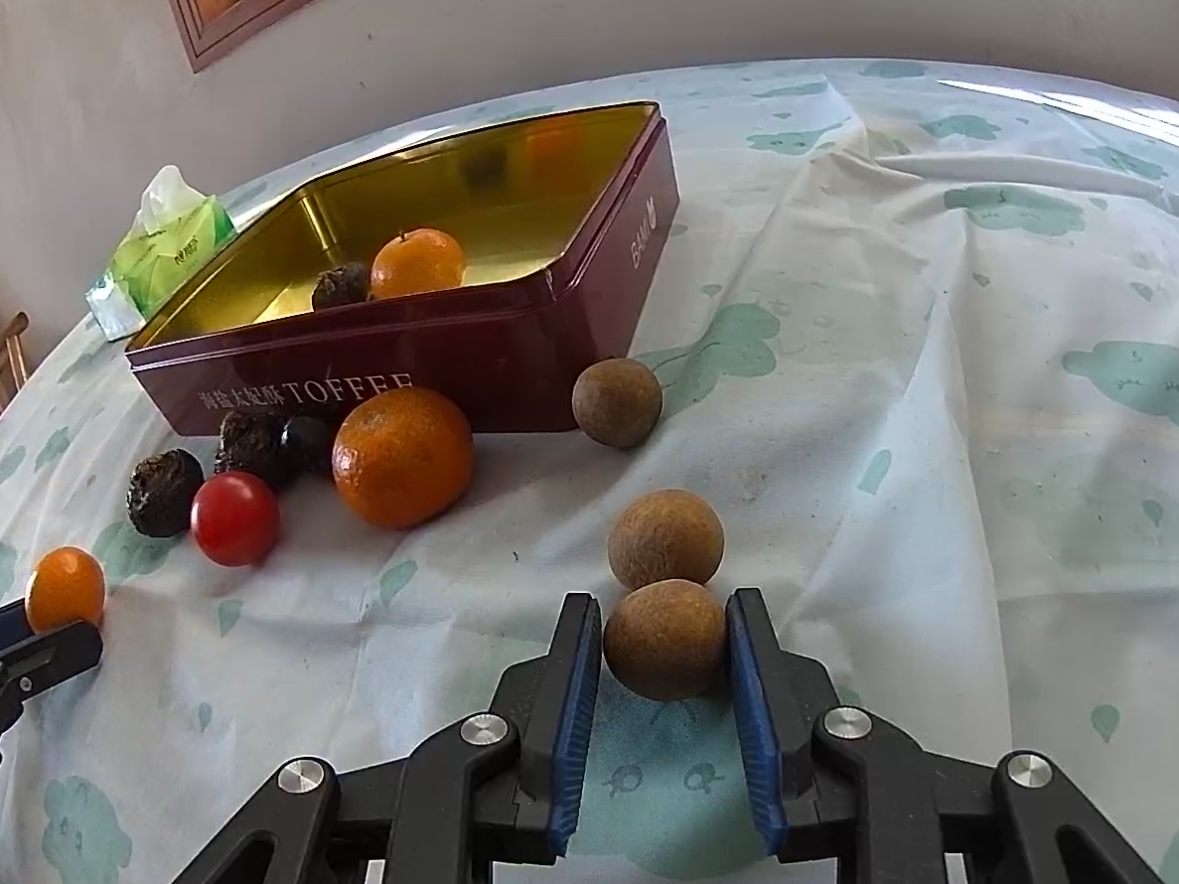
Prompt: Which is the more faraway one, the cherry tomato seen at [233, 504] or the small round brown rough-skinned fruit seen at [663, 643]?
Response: cherry tomato

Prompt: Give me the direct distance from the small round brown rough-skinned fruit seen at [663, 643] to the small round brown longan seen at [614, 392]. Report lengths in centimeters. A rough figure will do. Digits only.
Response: 7

